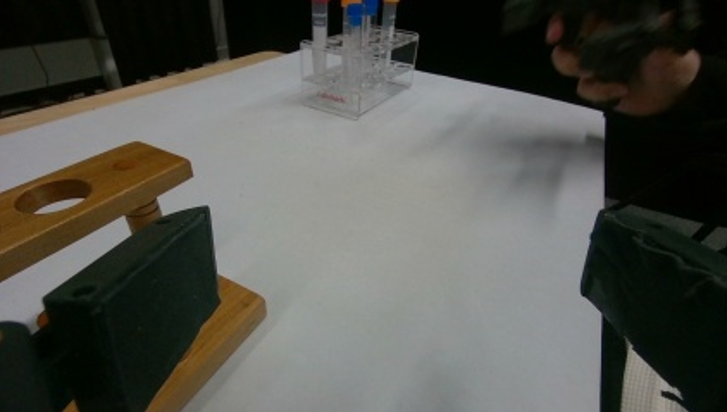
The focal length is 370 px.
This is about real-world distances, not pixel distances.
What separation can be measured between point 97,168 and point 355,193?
0.185 meters

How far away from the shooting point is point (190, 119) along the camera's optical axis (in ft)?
1.306

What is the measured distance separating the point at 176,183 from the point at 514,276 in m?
0.201

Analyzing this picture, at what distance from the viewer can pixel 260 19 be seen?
4.503ft

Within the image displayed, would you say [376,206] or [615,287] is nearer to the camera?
[615,287]

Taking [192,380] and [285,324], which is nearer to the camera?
[192,380]

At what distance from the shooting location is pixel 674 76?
1.057 ft

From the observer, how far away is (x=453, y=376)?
17.9cm

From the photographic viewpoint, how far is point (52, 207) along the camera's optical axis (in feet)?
0.848

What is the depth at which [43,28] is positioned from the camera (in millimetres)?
1598

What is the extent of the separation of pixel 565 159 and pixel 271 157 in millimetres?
298

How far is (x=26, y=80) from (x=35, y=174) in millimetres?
1530

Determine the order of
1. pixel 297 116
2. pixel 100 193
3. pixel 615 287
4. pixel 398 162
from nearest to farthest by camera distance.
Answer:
pixel 615 287, pixel 100 193, pixel 398 162, pixel 297 116

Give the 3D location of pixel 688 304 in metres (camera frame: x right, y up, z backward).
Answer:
(0.051, -0.016, -0.059)

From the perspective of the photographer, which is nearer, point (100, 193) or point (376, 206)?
point (100, 193)

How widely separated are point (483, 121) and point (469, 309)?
0.303 meters

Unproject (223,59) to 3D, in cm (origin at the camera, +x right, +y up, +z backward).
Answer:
(-98.1, 102.3, -259.3)

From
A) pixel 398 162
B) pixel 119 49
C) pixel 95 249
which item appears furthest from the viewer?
pixel 119 49

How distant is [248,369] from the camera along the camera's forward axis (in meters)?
0.174

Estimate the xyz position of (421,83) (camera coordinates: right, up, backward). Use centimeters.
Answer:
(8.7, 18.4, -56.2)

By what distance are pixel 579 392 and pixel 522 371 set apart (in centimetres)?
2.6

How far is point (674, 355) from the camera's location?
0.204 feet

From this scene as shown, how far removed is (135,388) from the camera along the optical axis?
65mm
